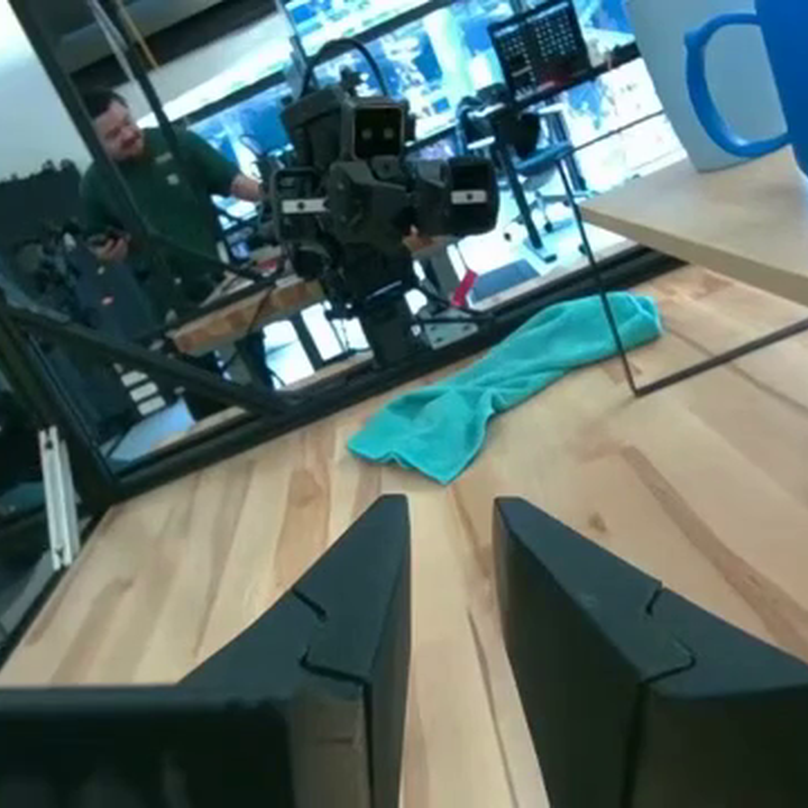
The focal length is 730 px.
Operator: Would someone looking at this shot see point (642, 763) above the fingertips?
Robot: No
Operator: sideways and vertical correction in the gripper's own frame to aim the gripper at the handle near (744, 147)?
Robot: Right: 14 centimeters and up: 5 centimeters
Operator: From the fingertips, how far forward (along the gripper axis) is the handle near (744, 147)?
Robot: Roughly 24 centimeters
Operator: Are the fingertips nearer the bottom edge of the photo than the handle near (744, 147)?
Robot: Yes
